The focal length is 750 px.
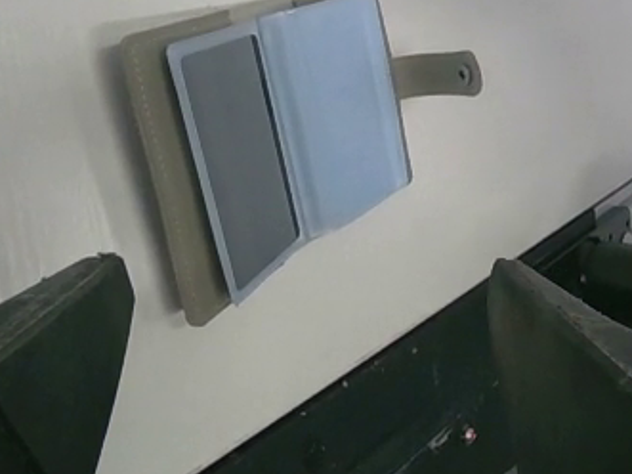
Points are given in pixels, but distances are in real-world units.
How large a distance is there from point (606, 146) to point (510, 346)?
515mm

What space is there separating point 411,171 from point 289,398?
127mm

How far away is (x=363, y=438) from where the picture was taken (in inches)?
14.56

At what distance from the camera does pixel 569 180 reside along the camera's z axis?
0.545 meters

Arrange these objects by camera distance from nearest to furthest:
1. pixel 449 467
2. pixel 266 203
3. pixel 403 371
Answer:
pixel 266 203
pixel 403 371
pixel 449 467

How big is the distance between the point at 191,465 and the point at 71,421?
0.587 feet

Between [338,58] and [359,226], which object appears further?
[359,226]

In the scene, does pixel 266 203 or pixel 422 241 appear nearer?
pixel 266 203

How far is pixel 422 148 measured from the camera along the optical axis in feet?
1.293

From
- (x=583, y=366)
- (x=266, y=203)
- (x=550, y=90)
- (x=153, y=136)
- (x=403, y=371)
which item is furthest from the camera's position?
(x=550, y=90)

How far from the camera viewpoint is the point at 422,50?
388 mm

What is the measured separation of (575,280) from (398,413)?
21.0 centimetres

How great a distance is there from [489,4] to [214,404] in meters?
0.288

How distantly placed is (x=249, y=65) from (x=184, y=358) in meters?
0.112

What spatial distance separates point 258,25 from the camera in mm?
291

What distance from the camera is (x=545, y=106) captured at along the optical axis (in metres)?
0.503

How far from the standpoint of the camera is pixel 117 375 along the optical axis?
0.145m

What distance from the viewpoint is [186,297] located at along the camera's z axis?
26.5cm

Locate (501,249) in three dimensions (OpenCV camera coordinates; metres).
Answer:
(0.116, 0.007, 0.468)

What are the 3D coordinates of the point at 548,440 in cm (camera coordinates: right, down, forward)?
(3.3, 2.9, 10.8)

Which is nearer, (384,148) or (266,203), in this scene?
(266,203)

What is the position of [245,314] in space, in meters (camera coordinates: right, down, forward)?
(-0.028, 0.031, 0.304)

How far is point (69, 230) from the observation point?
0.792 feet
